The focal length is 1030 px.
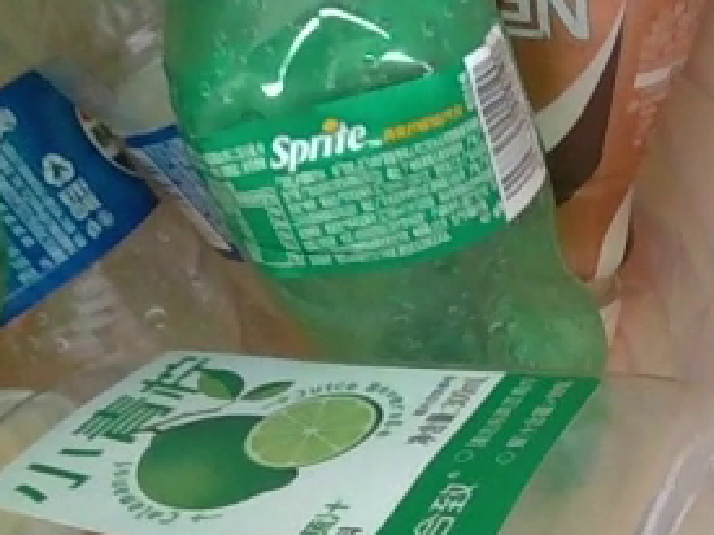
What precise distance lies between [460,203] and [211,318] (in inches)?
3.71

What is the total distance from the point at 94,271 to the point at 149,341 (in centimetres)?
2.1

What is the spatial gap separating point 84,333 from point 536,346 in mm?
107

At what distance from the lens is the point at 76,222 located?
0.762 feet

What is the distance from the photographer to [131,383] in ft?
0.61

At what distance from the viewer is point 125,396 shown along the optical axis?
0.18 m

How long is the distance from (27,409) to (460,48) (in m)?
0.10

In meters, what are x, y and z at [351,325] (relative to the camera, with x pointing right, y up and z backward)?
(-0.001, -0.011, -0.186)

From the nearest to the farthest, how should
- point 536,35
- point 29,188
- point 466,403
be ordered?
point 466,403
point 536,35
point 29,188

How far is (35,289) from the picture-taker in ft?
0.76

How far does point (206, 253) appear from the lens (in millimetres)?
247

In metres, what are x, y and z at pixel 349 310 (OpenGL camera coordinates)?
(-0.001, -0.008, -0.183)

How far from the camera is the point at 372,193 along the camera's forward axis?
16.8cm

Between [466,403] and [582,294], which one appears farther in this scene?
[582,294]

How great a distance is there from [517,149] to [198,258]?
0.324ft

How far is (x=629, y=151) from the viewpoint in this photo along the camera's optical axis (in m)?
0.21

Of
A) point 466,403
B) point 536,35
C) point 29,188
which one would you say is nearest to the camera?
point 466,403

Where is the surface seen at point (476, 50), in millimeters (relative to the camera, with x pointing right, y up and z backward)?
(19, 35, -165)

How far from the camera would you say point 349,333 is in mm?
188

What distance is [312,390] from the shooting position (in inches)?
6.57

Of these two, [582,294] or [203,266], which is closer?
[582,294]

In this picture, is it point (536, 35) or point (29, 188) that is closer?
point (536, 35)
